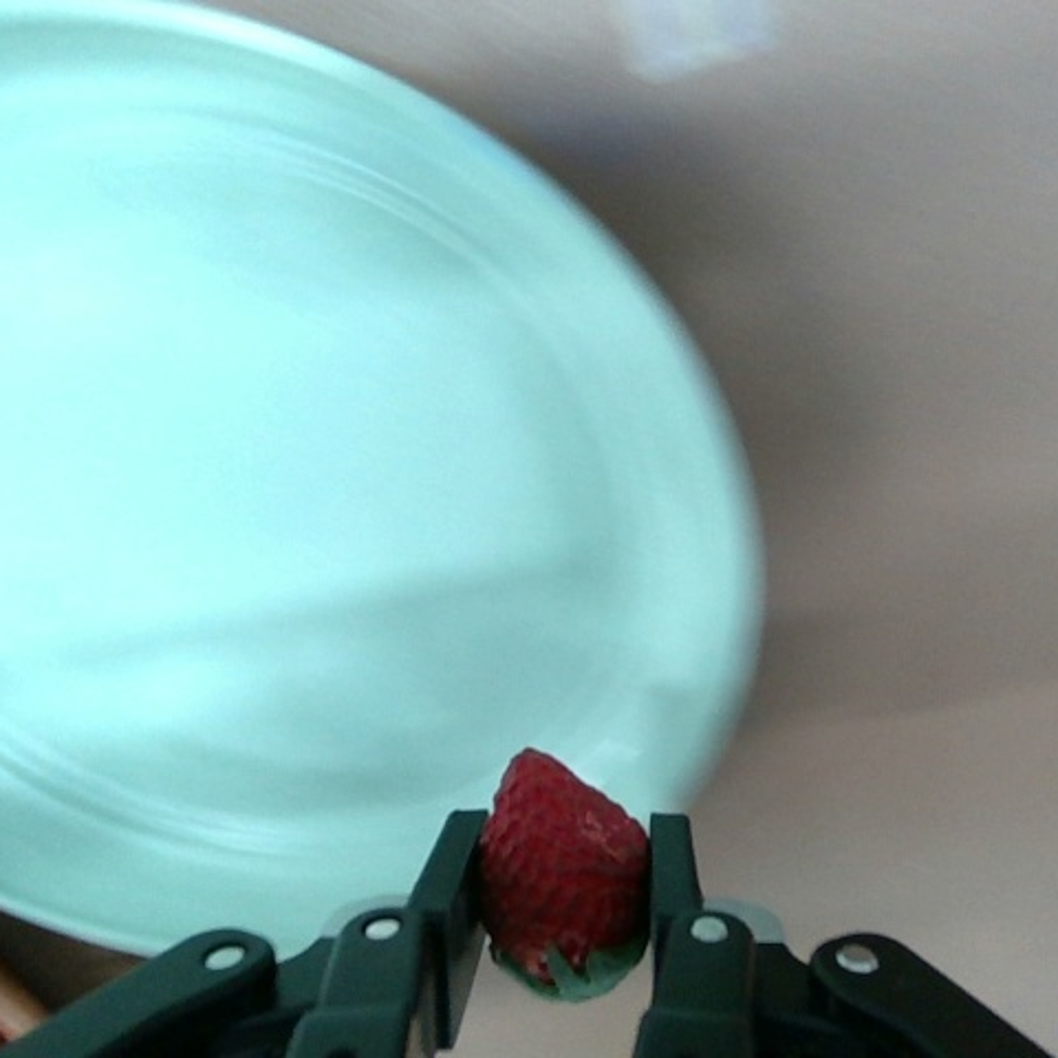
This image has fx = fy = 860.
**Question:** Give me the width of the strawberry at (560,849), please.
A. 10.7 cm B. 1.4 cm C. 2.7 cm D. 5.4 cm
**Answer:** C.

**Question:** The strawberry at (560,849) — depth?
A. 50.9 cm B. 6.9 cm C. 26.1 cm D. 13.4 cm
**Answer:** D.

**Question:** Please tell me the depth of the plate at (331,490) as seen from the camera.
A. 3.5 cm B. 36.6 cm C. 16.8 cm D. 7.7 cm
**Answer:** C.

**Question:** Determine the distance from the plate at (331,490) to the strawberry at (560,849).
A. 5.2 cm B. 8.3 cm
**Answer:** B.

